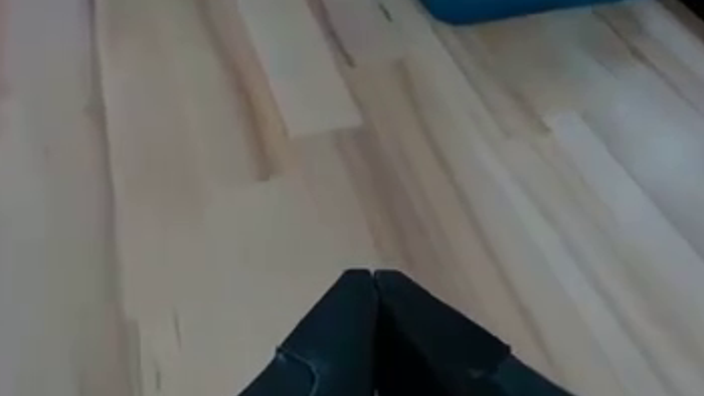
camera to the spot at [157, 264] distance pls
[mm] 285 millimetres
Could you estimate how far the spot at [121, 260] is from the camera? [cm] 28.6 centimetres
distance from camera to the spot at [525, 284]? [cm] 29.3 centimetres
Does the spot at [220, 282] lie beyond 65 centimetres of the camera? nope
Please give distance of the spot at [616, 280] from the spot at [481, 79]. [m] 0.146 metres
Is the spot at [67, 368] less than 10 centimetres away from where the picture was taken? nope
